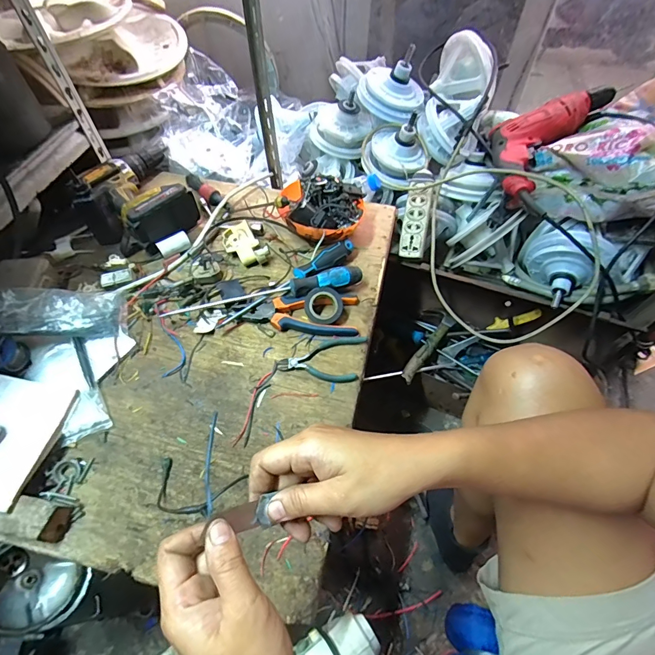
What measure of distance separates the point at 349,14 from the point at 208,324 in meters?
0.932

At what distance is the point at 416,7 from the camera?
882mm

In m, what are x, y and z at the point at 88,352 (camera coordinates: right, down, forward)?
(-0.342, 0.036, 0.563)

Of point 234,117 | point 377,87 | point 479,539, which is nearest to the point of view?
point 479,539

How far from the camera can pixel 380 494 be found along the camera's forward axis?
10.39 inches

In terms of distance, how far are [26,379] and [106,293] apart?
15.6cm

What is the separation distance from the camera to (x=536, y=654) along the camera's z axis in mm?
391

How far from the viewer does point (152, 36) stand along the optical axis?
0.874 metres

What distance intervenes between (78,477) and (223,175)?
0.600 meters

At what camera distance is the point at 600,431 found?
12.01 inches

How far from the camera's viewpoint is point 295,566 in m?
0.434

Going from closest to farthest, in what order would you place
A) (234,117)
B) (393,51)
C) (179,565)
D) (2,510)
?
(179,565) → (2,510) → (234,117) → (393,51)

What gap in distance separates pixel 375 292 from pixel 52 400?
47.8 centimetres

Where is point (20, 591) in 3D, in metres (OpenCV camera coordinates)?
(-0.405, 0.348, 0.520)

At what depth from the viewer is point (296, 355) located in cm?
57.8

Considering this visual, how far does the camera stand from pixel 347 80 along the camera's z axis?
877 mm

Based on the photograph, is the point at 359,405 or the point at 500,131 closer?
the point at 500,131

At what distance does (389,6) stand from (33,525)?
4.001ft

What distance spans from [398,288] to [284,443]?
0.635 m

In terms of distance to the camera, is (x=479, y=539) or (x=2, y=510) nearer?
(x=2, y=510)

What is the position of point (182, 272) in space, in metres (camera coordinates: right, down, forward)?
(-0.243, -0.091, 0.659)

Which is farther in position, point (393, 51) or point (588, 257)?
point (393, 51)

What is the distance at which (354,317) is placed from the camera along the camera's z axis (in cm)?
60.7
